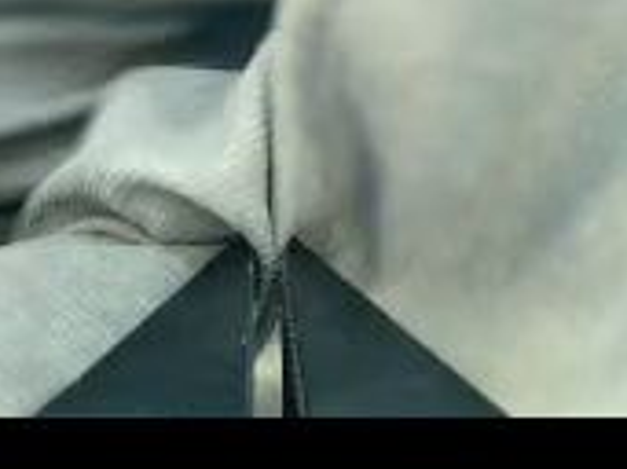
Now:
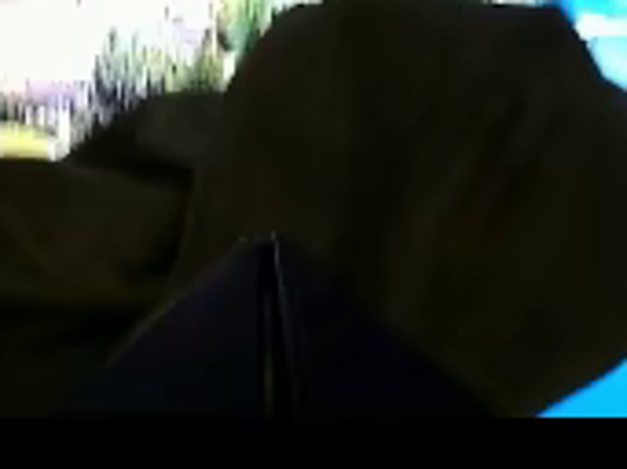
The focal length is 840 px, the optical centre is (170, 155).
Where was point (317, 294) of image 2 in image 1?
on the gripper
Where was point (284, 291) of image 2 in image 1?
on the gripper
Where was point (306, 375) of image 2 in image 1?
on the gripper
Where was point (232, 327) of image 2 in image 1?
on the gripper
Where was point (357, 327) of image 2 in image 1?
on the gripper
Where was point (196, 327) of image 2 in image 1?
on the gripper
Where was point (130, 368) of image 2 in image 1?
on the gripper
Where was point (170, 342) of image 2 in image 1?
on the gripper
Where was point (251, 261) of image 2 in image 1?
on the gripper
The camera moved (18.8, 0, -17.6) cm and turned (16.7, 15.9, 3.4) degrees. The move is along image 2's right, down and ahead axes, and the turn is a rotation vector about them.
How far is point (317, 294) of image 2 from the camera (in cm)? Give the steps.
Same point in image 1: it moves with the camera, so can't triangulate
Estimated depth: about 13.4 cm
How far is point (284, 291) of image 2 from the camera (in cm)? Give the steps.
Same point in image 1: it moves with the camera, so can't triangulate
Estimated depth: about 13.7 cm
